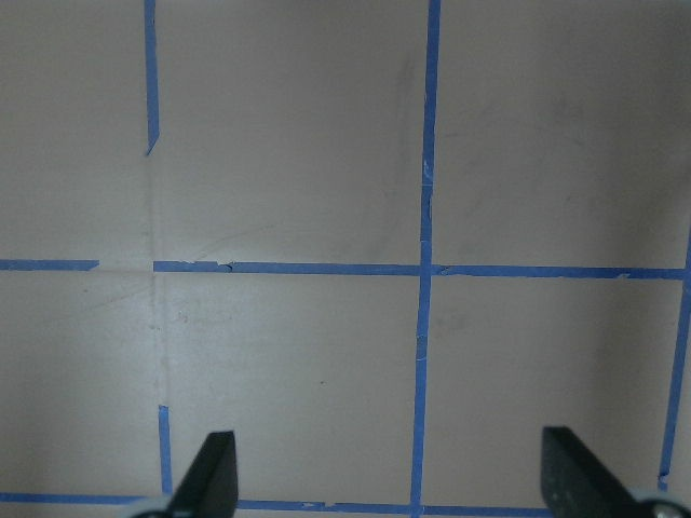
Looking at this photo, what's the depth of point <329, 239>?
~45.4 cm.

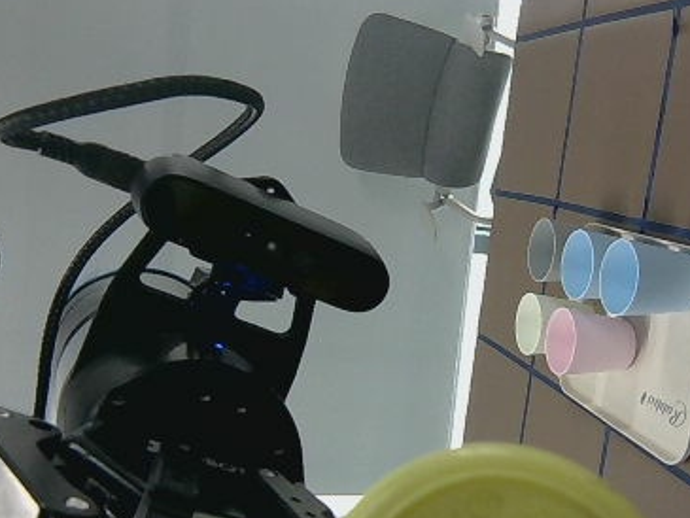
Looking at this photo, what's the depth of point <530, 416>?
~122.5 cm.

